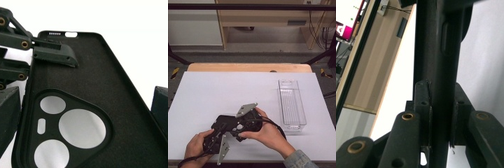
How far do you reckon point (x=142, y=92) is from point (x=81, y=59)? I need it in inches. around 4 inches
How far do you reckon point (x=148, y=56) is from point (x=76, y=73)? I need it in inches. around 5 inches
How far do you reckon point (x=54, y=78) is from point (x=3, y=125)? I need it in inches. around 3 inches
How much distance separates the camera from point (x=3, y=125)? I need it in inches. around 3 inches
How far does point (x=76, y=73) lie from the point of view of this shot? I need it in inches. around 6 inches
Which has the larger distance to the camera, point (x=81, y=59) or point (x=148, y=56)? point (x=148, y=56)
